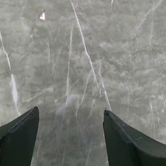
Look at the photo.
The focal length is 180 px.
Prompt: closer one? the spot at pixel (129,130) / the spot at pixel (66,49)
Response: spot at pixel (129,130)

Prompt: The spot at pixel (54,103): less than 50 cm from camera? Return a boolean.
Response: true

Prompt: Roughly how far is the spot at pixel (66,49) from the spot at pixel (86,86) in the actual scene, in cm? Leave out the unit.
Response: 5.2

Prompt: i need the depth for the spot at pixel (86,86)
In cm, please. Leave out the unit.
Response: 22.4

